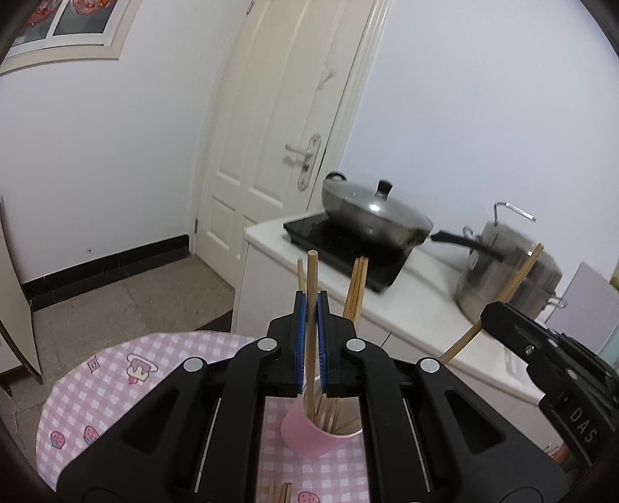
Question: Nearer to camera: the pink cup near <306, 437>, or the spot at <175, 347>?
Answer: Of the pink cup near <306, 437> and the spot at <175, 347>, the camera is closer to the pink cup near <306, 437>.

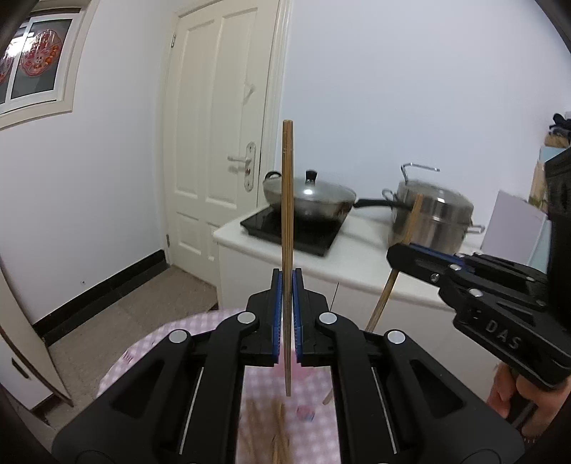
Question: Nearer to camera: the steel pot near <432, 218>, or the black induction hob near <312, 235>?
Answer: Of the steel pot near <432, 218> and the black induction hob near <312, 235>, the camera is closer to the steel pot.

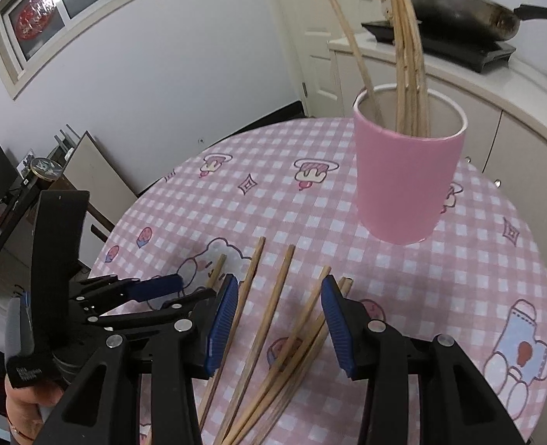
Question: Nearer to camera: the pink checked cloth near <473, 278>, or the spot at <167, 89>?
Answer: Of the pink checked cloth near <473, 278> and the spot at <167, 89>, the camera is closer to the pink checked cloth near <473, 278>.

